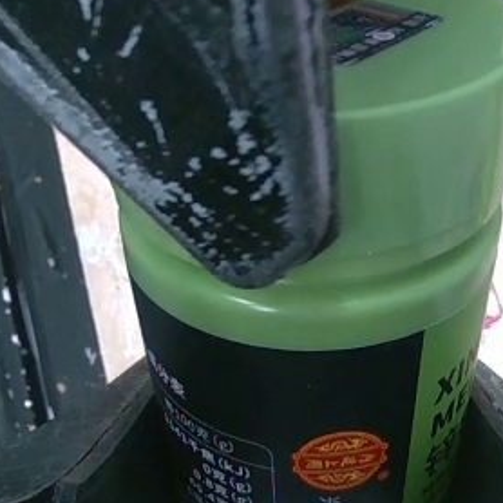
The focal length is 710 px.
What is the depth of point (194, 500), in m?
0.111
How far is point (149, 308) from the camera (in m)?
0.093
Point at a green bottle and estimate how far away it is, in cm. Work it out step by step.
Location: (313, 391)
Edge pixels: (133, 278), (478, 341)
Size in the image = √((478 - 133)² + (341 - 278)²) = 351 px
True size ≈ 4.6 cm
Depth = focal length · true size / size in the image = 710 · 4.6 / 351 = 9.3 cm
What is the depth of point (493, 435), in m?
0.102
